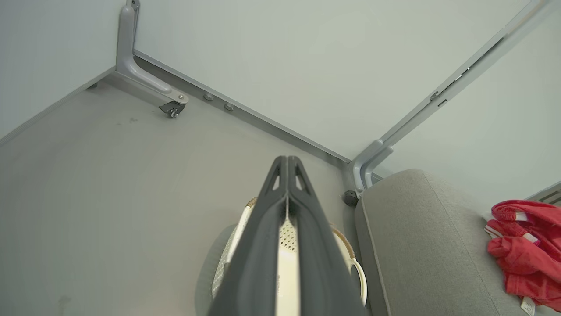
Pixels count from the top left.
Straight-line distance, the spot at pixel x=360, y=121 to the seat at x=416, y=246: 467 mm.
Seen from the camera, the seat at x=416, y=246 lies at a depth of 498 mm.
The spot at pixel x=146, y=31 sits 628 mm from the camera.
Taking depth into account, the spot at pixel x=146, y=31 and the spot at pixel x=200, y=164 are 436 mm apart.
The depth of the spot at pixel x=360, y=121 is 818 mm.
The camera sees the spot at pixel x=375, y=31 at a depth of 614 mm.
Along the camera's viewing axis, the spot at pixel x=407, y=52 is 649 mm out.
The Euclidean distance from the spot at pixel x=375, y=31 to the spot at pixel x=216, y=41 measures 470 mm.
